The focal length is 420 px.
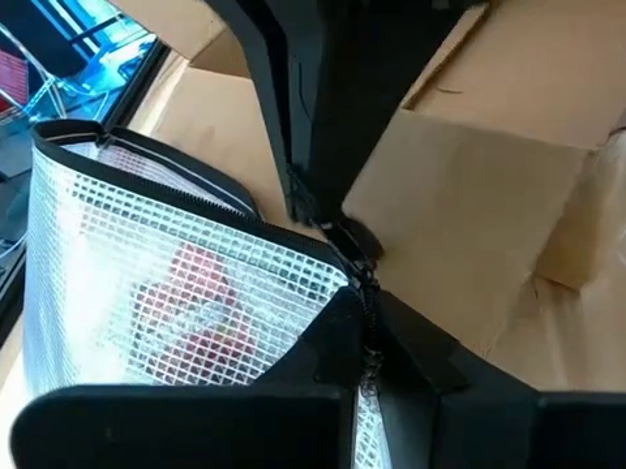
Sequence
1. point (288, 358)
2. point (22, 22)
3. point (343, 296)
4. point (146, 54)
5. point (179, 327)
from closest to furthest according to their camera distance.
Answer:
point (288, 358) < point (343, 296) < point (179, 327) < point (146, 54) < point (22, 22)

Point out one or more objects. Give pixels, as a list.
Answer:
- mesh bag (161, 287)

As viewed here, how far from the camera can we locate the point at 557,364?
0.174 m

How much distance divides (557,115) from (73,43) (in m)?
3.981

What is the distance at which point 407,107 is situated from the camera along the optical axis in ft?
1.004

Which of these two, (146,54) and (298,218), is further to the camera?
(146,54)

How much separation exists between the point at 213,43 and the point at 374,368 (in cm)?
28.4

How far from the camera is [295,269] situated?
0.401 feet

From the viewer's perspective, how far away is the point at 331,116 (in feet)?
0.374

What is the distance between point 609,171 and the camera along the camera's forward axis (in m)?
0.215

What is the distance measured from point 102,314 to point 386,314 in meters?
0.107

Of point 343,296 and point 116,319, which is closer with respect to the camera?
point 343,296

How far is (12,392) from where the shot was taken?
31.7 centimetres

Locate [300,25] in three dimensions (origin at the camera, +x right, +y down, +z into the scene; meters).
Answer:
(-0.003, -0.050, 0.101)

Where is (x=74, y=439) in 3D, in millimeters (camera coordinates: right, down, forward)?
(-20, 18, 36)

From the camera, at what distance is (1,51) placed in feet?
10.096

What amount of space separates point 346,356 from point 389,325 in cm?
1.6

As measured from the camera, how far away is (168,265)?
0.447ft
